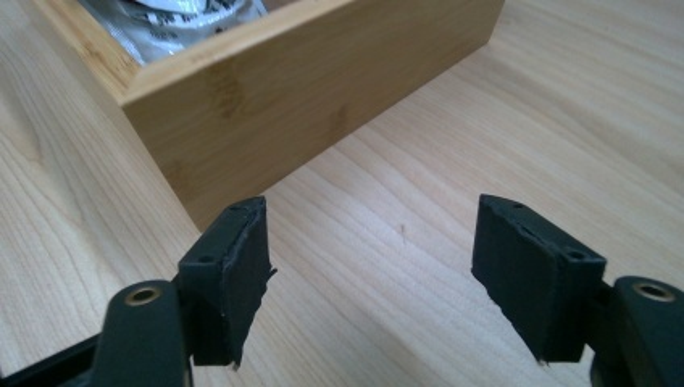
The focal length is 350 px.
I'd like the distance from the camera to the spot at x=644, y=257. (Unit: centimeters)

15.5 centimeters

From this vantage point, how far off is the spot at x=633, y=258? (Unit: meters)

0.155 meters

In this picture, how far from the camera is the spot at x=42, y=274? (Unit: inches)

5.6 inches

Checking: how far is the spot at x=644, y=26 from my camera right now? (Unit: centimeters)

26.5 centimeters

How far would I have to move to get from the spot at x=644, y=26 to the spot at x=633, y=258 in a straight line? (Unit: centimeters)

21.6 centimeters

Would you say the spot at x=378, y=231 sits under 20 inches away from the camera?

yes

